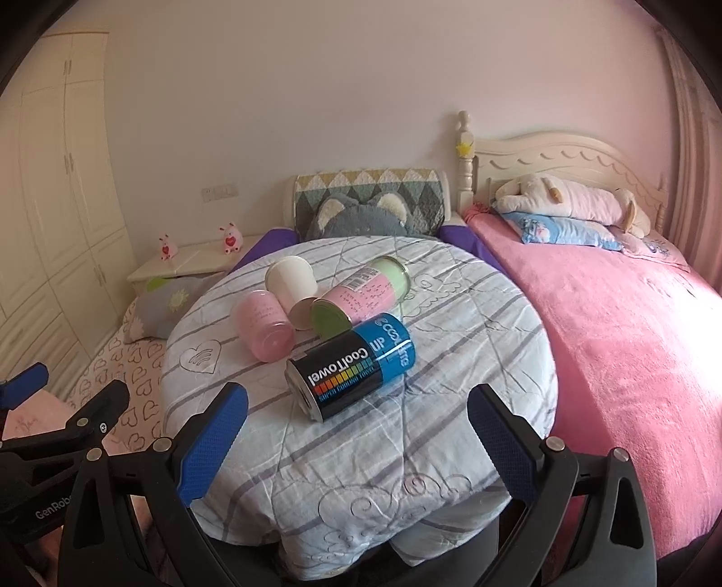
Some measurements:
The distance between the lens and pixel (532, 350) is 28.5 centimetres.
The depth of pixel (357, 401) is 25.7 centimetres.
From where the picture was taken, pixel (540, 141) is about 99.5 centimetres away.
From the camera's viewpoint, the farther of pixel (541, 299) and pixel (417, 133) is pixel (417, 133).
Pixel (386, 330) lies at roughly 25.3 centimetres from the camera.
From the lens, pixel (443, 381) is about 26.6 centimetres away.
